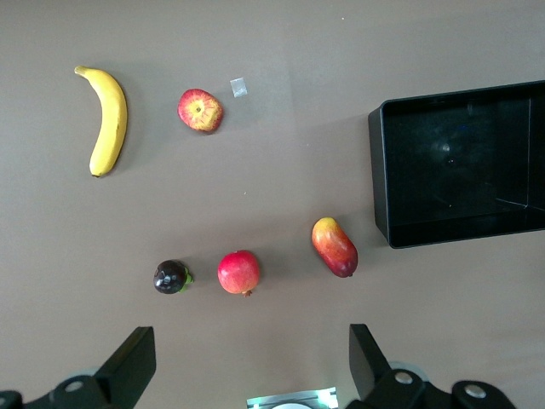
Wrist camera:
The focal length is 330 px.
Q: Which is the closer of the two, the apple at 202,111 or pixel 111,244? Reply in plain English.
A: Between the apple at 202,111 and pixel 111,244, the one that comes first in depth is the apple at 202,111.
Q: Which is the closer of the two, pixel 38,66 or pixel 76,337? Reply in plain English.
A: Between pixel 38,66 and pixel 76,337, the one that comes first in depth is pixel 38,66.
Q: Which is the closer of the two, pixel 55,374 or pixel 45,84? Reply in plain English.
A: Between pixel 55,374 and pixel 45,84, the one that comes first in depth is pixel 45,84.
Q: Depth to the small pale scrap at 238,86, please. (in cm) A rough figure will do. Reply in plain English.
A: The camera sees the small pale scrap at 238,86 at a depth of 59 cm.
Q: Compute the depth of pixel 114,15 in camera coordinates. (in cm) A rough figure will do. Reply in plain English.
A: Looking through the camera, pixel 114,15 is about 56 cm away.
